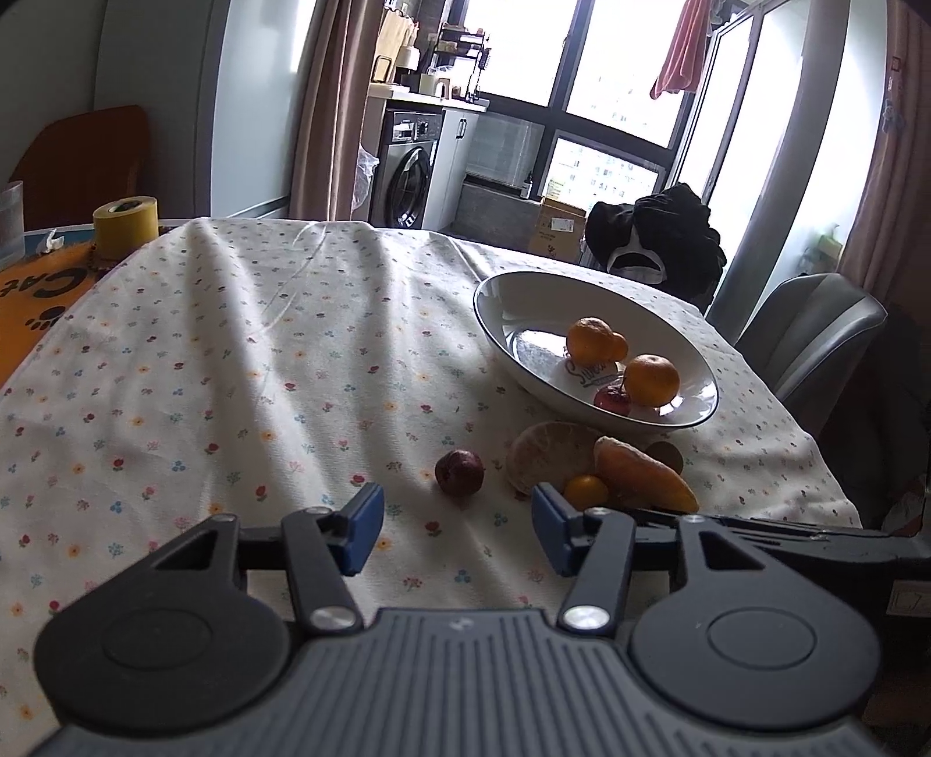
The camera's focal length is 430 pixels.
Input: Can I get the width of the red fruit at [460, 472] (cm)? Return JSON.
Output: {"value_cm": 2.5}
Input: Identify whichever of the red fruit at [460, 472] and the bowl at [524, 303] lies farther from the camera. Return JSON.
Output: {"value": "bowl"}
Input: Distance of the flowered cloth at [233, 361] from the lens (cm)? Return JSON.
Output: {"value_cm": 23.9}
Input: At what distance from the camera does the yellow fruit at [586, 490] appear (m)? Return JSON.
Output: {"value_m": 0.212}
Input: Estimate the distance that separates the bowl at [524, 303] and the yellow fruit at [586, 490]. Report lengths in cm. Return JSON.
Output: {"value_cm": 19.7}
